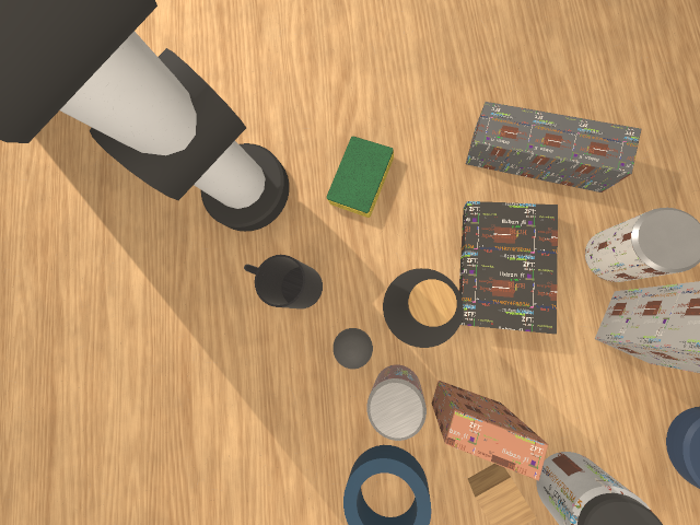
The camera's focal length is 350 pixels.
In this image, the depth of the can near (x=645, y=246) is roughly 15.0 inches.
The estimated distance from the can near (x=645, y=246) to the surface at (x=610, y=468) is 11.5 inches.
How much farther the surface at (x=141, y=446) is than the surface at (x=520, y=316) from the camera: 3.3 inches.
